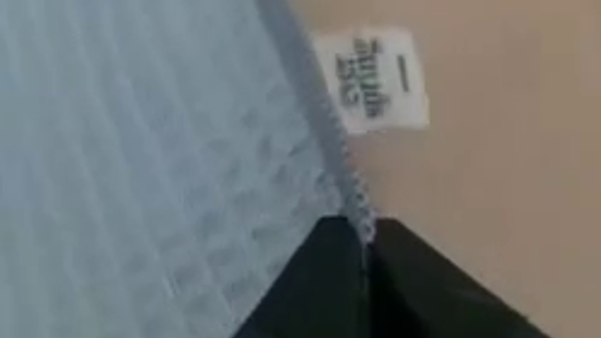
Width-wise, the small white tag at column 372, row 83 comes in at 2.1 centimetres.
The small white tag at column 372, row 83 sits 17.2 centimetres from the camera.
